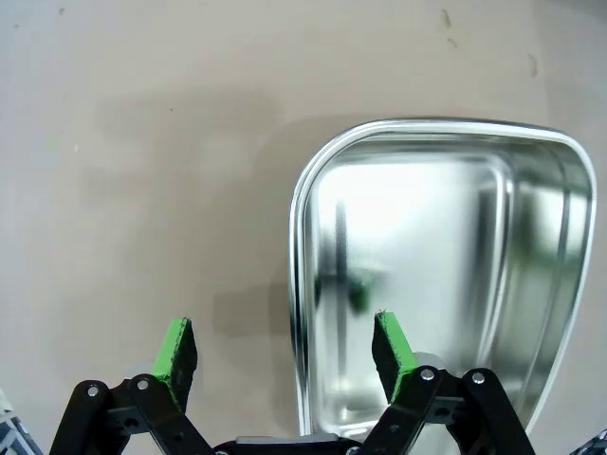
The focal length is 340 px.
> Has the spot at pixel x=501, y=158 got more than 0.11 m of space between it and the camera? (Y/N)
Y
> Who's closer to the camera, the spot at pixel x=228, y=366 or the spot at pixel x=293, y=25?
the spot at pixel x=293, y=25
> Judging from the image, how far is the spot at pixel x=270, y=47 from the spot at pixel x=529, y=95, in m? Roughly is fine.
0.14 m
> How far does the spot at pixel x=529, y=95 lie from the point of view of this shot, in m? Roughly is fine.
0.15 m
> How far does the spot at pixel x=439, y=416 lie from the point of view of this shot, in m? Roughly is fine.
0.09 m
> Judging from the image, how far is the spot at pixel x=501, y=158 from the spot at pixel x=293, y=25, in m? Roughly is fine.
0.12 m
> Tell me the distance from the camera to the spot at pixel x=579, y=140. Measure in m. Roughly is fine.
0.16 m
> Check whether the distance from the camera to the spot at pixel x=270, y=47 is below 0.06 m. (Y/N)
N
